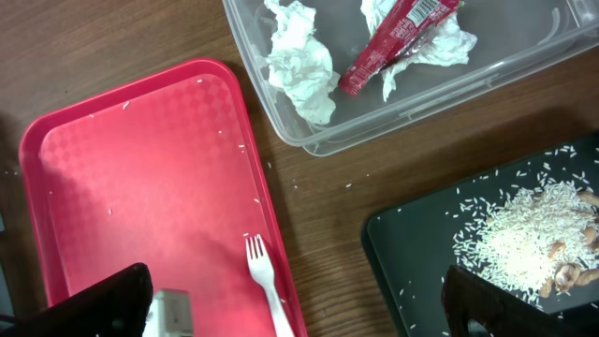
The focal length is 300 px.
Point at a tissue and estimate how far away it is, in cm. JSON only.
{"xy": [302, 76], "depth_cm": 29.5}
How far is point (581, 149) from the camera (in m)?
0.295
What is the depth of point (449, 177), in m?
0.313
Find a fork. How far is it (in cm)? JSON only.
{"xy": [258, 260], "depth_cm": 32.9}
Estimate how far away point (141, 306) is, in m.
0.090
